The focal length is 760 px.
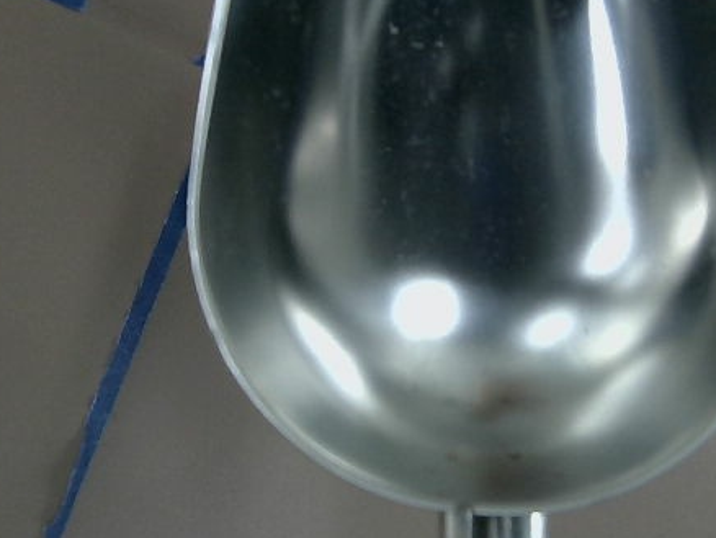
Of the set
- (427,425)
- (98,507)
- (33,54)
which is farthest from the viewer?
(98,507)

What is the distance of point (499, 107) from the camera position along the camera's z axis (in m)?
0.159

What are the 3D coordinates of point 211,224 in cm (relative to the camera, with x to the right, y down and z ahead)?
(-2.9, -0.9, 15.5)

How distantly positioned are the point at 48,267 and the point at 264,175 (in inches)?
9.98

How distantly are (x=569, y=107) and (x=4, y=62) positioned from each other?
28.4 cm

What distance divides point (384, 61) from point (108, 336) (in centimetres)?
26.7

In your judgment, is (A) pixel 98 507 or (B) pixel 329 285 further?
(A) pixel 98 507

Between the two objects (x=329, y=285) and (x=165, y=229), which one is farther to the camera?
(x=165, y=229)

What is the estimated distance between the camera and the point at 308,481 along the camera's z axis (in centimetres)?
41.0

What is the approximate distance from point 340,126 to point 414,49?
0.93 inches

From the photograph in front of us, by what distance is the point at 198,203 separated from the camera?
6.15 inches

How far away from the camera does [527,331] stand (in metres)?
0.153

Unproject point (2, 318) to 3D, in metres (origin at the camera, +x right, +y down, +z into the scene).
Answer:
(-0.171, 0.023, 0.382)

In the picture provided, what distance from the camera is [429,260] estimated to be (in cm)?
15.9

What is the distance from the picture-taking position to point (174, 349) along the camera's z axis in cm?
38.9

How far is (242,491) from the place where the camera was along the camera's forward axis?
1.346ft

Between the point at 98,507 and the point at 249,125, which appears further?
the point at 98,507

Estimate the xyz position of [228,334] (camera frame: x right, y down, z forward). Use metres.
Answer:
(-0.025, 0.013, 0.150)

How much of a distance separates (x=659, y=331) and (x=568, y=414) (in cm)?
2.5

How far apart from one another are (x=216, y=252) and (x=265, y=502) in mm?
288

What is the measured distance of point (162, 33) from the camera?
34.7 centimetres

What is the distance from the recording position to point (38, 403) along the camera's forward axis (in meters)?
0.395

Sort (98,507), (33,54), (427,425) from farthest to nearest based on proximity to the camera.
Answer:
(98,507)
(33,54)
(427,425)
